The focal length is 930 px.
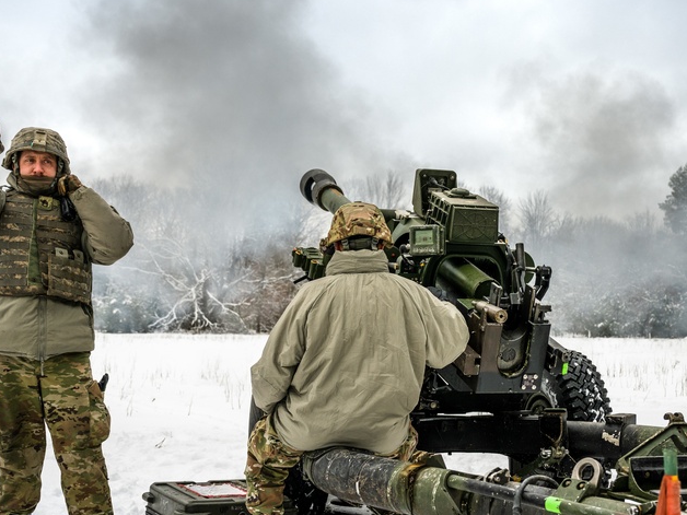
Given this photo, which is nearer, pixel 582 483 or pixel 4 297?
pixel 582 483

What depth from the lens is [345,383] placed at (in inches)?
162

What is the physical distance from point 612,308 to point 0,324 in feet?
73.4

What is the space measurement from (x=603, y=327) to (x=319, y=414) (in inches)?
869

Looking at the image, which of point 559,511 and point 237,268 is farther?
point 237,268

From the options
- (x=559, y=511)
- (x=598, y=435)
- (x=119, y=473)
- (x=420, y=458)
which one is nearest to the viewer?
(x=559, y=511)

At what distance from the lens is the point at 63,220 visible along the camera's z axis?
15.0 ft

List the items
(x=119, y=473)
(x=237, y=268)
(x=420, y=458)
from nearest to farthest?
1. (x=420, y=458)
2. (x=119, y=473)
3. (x=237, y=268)

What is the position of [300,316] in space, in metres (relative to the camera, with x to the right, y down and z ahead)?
(-0.19, 0.26, 4.17)

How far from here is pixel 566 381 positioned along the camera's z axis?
21.1 ft

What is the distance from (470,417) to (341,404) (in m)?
1.74

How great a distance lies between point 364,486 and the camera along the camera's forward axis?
3734mm

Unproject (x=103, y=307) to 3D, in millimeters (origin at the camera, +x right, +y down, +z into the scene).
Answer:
(-5936, 1256, 23453)

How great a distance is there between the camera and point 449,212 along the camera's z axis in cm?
579

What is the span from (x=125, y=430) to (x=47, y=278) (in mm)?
4068

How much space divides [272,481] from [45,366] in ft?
3.88

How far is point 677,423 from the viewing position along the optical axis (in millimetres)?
3848

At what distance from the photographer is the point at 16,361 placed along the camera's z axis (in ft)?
14.3

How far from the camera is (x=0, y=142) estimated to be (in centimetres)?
430

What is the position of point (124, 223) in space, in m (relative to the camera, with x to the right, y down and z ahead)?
(-1.06, -0.16, 4.58)

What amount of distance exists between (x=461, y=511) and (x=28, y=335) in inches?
89.4

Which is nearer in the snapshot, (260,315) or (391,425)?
(391,425)

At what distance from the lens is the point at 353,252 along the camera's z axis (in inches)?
170
